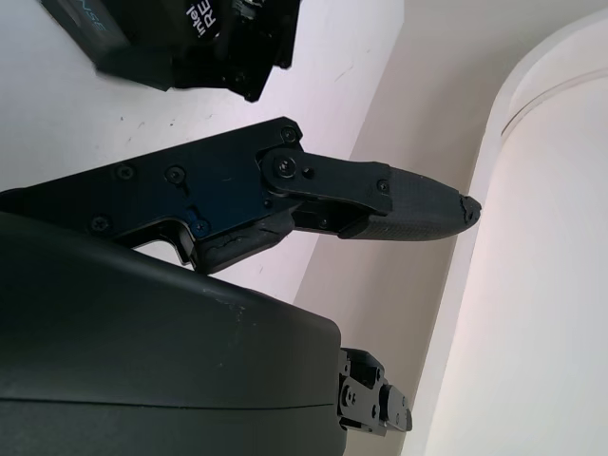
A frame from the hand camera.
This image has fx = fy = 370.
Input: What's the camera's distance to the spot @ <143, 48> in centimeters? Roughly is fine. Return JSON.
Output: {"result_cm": 20}
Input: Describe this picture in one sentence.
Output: Black mechanical parts with screws and tapered tips reach in from the left over pale surfaces, with a dark piece bearing white lettering at the top and a white, curved-edged shape on the right.
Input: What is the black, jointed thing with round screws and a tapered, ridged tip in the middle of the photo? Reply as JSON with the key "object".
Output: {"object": "robot gripper finger"}
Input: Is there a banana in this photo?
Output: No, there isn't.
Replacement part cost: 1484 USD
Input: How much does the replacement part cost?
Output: 1484 USD
